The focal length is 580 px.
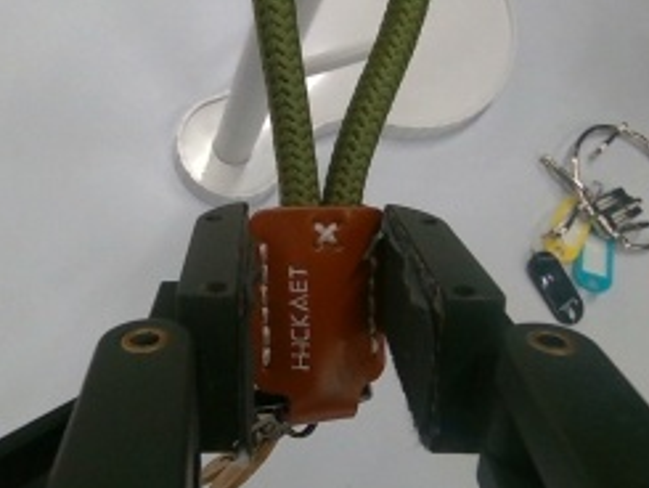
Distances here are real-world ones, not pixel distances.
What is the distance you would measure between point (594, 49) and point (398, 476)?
31.6 cm

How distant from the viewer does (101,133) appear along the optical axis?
0.29 m

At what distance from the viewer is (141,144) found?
11.60 inches

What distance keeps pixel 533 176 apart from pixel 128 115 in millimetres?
245

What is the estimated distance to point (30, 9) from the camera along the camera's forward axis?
0.29m

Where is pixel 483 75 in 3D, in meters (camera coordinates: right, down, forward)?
(0.095, -0.102, 0.360)

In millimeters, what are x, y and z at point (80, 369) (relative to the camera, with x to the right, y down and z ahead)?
(-114, 59, 258)

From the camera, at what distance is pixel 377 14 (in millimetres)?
354

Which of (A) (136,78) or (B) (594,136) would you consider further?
(B) (594,136)

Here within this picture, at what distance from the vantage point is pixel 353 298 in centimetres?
10.2

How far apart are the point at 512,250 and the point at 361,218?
0.887 feet

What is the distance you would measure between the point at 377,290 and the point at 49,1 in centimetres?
28.5

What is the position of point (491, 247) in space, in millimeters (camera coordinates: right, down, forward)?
(97, 3, 346)

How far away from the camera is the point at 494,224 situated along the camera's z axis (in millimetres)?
351

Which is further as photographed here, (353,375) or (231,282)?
(353,375)

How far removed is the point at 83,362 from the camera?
259 mm

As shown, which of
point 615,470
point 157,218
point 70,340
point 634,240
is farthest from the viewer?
point 634,240

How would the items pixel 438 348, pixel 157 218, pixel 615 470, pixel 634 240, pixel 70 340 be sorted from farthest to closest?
pixel 634 240 → pixel 157 218 → pixel 70 340 → pixel 438 348 → pixel 615 470

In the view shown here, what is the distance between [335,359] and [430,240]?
2.7 cm

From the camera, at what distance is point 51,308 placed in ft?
0.85

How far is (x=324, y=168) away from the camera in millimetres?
323

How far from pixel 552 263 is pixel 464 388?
0.29m

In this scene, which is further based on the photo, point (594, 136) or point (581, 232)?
point (594, 136)
